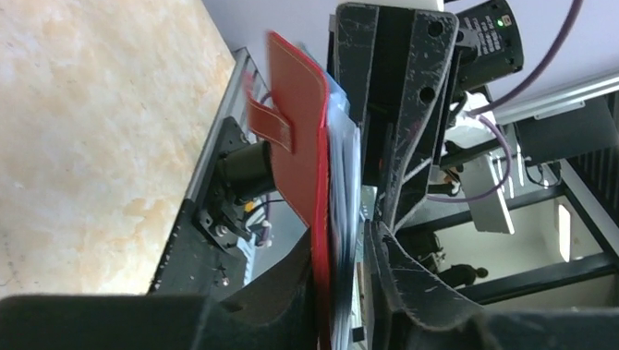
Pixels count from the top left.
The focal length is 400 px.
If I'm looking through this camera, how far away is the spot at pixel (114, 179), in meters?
The spot at pixel (114, 179) sits about 0.328 meters away.
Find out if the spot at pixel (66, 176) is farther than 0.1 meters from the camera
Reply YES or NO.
YES
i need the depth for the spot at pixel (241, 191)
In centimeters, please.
47.6 centimeters, roughly.
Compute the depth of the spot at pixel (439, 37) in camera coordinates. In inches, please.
7.5 inches.
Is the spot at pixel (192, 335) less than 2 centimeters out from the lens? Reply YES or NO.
NO
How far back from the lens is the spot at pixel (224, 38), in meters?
0.697 meters.
